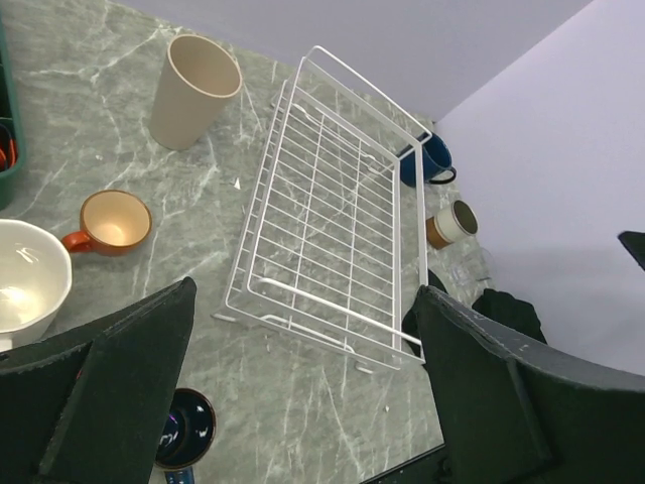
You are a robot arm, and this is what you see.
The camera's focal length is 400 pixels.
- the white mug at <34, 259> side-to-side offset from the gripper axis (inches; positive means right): -8
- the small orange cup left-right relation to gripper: left
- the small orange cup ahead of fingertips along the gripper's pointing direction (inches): 7
